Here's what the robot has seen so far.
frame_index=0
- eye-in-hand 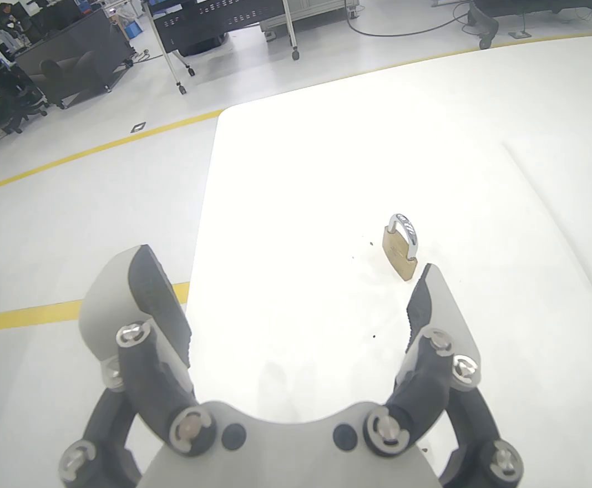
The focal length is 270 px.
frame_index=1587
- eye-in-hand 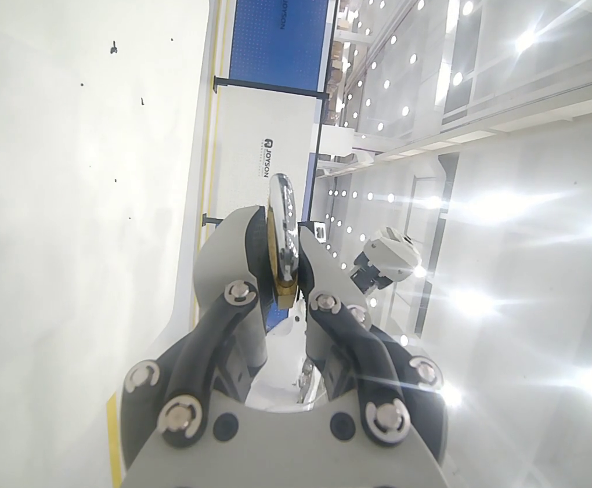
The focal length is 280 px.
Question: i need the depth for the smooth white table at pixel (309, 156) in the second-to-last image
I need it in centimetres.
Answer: Estimated at 37.3 centimeters.

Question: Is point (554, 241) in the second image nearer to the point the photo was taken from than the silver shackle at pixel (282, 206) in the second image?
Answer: No

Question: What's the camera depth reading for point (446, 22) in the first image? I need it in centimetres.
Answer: It's 214.5 centimeters away.

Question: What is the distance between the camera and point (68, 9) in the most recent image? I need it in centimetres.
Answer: About 17.2 centimeters from the camera.

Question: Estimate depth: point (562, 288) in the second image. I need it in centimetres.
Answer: 316.8 centimeters.

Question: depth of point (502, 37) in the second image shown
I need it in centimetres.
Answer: Point (502, 37) in the second image shown sits about 347.4 centimeters away.

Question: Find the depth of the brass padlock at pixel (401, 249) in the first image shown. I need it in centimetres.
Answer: Estimated at 22.8 centimeters.

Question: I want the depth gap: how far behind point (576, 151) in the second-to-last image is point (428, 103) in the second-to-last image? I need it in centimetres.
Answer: 10.1 centimeters behind.

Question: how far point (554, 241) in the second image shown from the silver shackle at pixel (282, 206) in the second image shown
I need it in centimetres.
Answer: That's roughly 444.8 centimeters.

